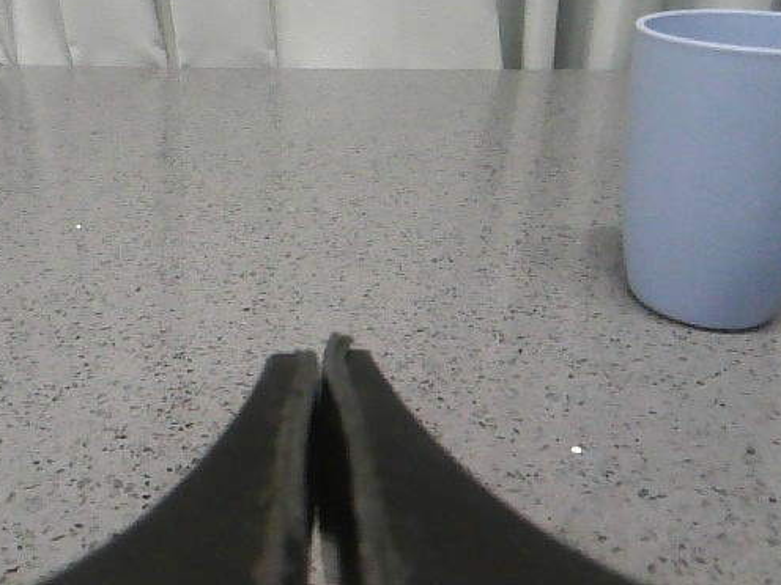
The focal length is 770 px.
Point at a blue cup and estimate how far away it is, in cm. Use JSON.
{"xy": [725, 164], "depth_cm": 25.2}
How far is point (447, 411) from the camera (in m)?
0.243
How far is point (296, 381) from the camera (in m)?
0.108
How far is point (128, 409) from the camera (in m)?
0.245
